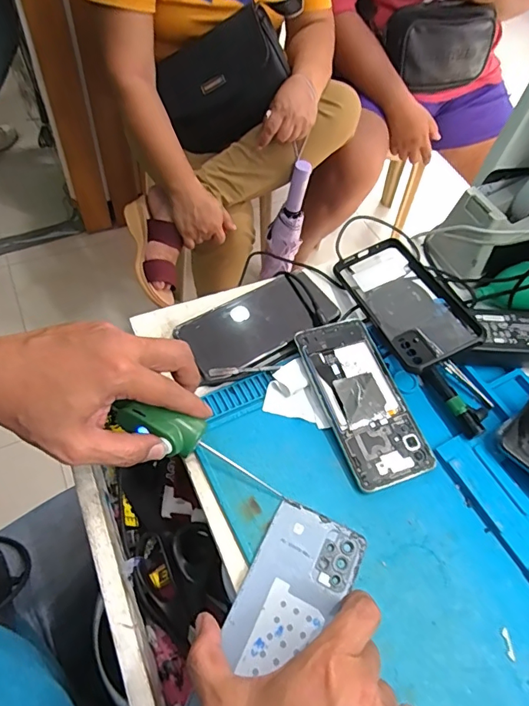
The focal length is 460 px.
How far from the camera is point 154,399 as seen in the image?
1.070 feet

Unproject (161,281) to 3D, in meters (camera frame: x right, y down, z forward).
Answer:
(-0.191, -0.133, 0.851)

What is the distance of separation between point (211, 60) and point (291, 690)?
2.854 ft

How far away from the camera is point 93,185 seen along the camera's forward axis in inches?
57.20

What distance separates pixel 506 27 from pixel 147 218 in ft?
3.416

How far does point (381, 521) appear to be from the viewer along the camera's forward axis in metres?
0.366

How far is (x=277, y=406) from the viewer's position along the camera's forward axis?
0.412 meters

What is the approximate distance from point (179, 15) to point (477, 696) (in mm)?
976

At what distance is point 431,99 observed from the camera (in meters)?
1.171

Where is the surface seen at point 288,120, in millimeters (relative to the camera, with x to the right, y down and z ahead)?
(42, -395, 780)

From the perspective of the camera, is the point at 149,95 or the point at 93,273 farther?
the point at 93,273

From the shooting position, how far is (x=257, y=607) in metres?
0.321

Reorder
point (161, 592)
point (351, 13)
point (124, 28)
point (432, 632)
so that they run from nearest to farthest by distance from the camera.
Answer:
point (432, 632) → point (161, 592) → point (124, 28) → point (351, 13)

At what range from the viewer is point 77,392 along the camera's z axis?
0.295 m

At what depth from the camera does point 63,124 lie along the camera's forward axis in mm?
1327

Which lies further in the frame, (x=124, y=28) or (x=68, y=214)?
(x=68, y=214)

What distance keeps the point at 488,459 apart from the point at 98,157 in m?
1.383

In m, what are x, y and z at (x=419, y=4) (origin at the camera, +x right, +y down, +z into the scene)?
(0.326, -0.731, 0.964)

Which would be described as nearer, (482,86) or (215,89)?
(215,89)

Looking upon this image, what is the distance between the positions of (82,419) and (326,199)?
2.897 feet

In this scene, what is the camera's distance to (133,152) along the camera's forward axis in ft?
4.225

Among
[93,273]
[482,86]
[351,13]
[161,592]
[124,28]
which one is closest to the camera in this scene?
[161,592]

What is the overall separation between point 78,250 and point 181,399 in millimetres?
1360
